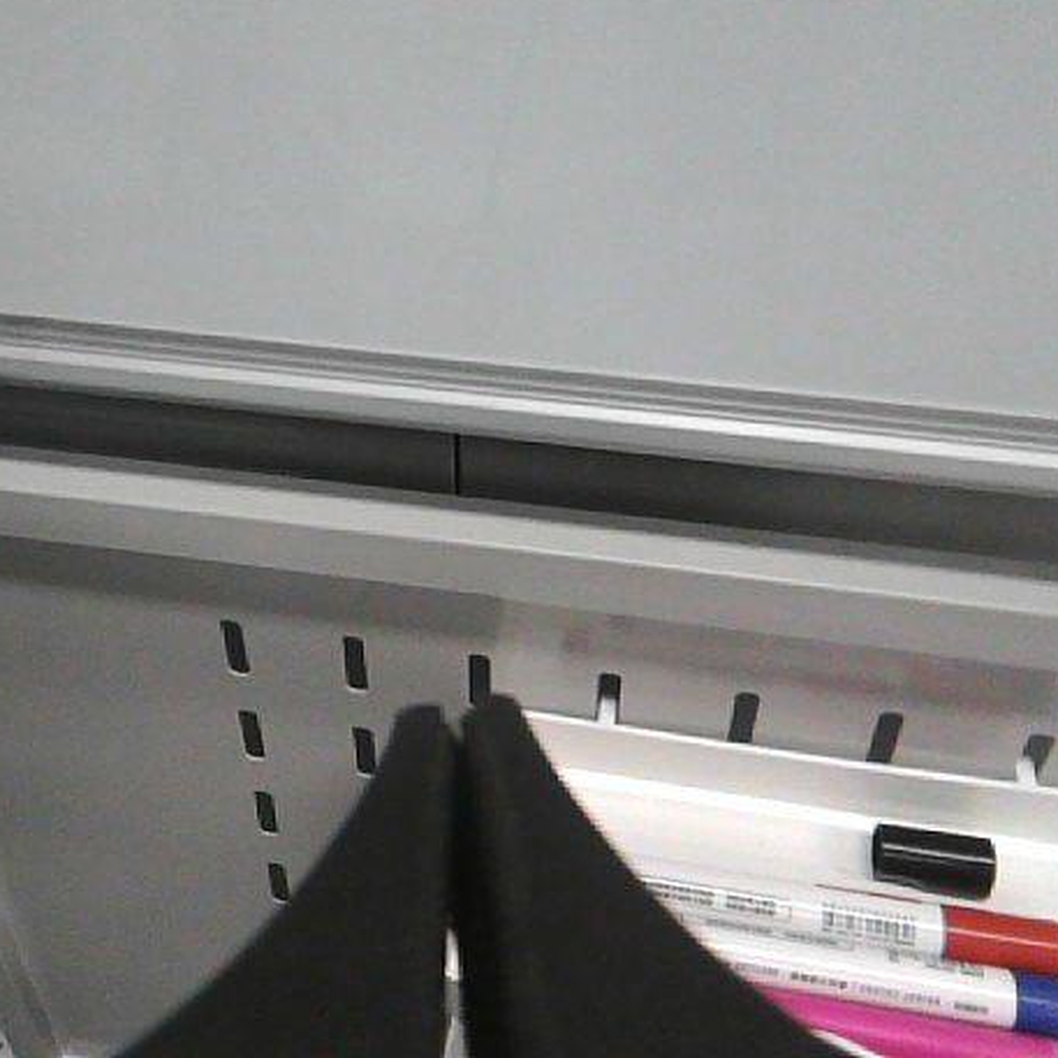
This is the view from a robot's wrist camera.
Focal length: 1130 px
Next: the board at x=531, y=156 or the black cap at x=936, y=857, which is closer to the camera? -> The board is closest.
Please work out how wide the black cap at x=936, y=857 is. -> It's about 1.7 cm across.
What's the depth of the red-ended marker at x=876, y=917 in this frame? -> That's 31.1 cm.
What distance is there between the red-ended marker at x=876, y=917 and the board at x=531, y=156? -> Straight line: 22.3 cm.
